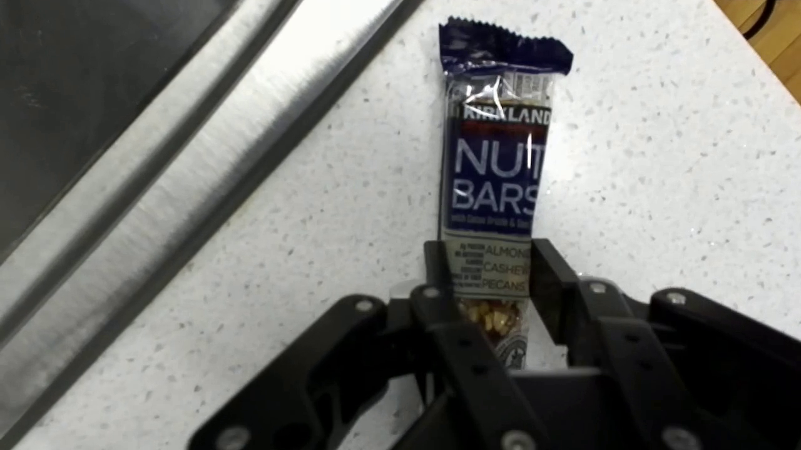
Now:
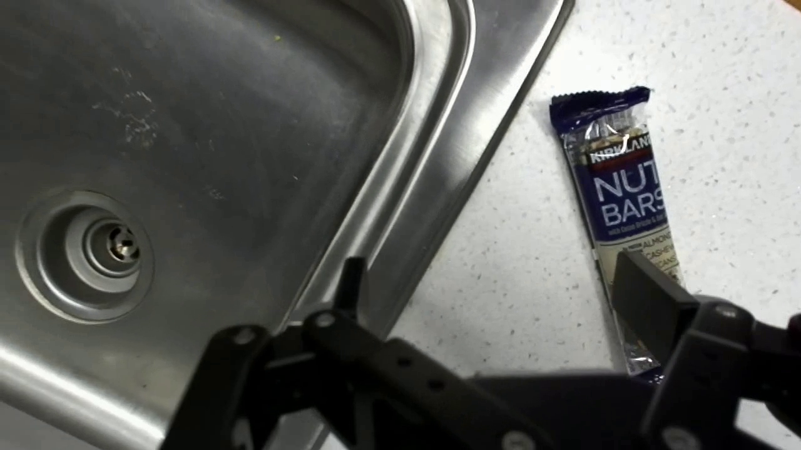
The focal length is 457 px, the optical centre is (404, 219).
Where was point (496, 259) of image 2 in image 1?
[318, 233]
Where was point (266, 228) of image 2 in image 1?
[87, 158]
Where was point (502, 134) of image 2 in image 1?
[359, 70]
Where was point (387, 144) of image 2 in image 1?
[206, 43]
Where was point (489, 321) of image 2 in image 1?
[292, 314]
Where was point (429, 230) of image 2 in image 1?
[236, 172]
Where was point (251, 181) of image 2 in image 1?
[82, 95]
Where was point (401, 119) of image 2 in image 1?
[232, 15]
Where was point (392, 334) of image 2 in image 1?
[156, 303]
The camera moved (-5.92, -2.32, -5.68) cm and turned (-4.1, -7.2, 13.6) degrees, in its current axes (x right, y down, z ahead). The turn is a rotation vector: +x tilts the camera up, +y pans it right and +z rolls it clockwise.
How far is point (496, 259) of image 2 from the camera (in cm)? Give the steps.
In image 1: (318, 233)
Lens distortion: small
With the camera's turn undone = (318, 233) rotated by (4.1, 7.2, -13.6) degrees = (378, 213)
Disparity in x = 378 - 496 = -118 px
Pixels from centre = 378 - 404 = -26 px
Depth = (focal length * move right - pixels from centre * move ahead) / disparity = (457 * (-5.92) - (-26) * (-5.68)) / (-118) = (-2705.44 - 147.68) / (-118) = -2853.12 / (-118) = 24.2 cm
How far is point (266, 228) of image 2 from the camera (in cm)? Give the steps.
In image 1: (87, 158)
Lens distortion: small
With the camera's turn undone = (87, 158) rotated by (4.1, 7.2, -13.6) degrees = (155, 195)
Disparity in x = 155 - 266 = -111 px
Pixels from centre = 155 - 404 = -249 px
Depth = (focal length * move right - pixels from centre * move ahead) / disparity = (457 * (-5.92) - (-249) * (-5.68)) / (-111) = (-2705.44 - 1414.32) / (-111) = -4119.76 / (-111) = 37.1 cm
